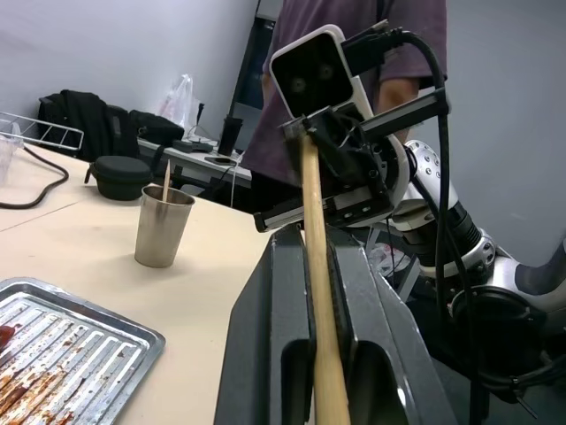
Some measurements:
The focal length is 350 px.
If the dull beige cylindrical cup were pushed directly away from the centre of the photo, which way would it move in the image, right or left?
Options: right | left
left
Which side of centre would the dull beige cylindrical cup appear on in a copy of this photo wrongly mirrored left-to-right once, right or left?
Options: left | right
right
